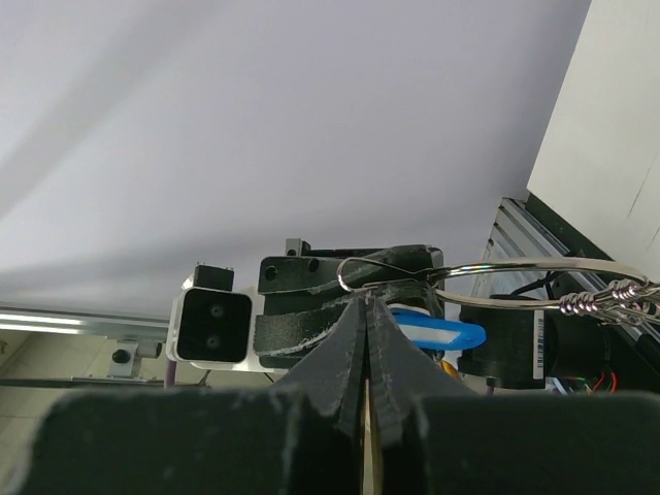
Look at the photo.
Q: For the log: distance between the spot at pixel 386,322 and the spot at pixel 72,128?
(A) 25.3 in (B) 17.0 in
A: A
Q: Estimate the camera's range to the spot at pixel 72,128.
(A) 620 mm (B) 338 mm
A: A
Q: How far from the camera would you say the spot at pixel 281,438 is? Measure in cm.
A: 3.2 cm
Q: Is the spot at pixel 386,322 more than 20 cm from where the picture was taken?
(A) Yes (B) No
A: B
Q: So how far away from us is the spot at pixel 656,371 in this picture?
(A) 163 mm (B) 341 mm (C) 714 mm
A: B
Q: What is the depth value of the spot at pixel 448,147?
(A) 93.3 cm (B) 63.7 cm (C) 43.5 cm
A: B
